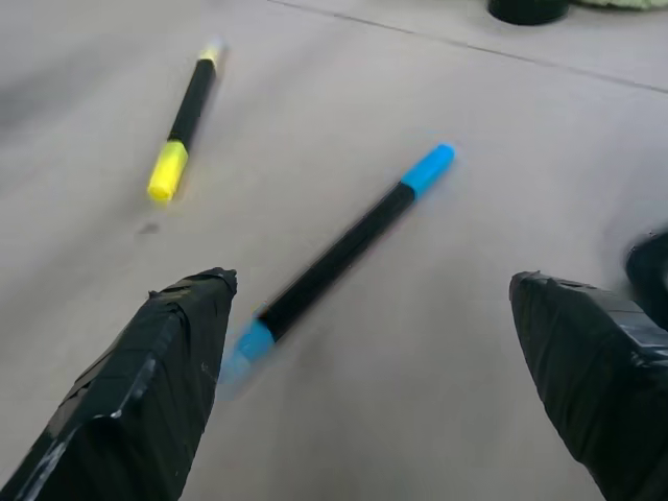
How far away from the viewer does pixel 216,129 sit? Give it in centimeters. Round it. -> About 21 centimeters
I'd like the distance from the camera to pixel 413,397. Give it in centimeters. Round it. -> About 12 centimeters
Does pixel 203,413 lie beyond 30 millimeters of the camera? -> Yes
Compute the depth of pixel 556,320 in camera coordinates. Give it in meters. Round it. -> About 0.08 meters
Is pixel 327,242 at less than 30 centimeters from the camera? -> Yes
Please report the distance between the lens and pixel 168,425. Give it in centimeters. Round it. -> About 6 centimeters
